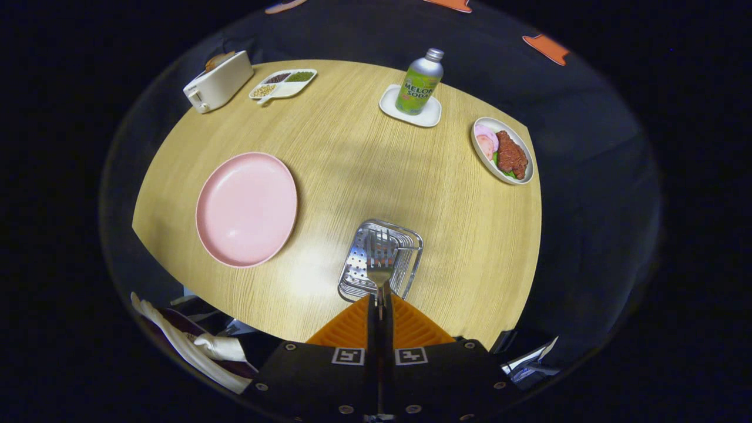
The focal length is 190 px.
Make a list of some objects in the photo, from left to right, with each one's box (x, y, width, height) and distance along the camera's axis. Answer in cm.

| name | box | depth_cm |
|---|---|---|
| pink plate | [196, 152, 101, 115] | 26.1 |
| white divided tray | [249, 69, 68, 35] | 30.1 |
| metal wire basket | [338, 219, 85, 83] | 25.6 |
| brown fried meat | [496, 130, 32, 49] | 32.9 |

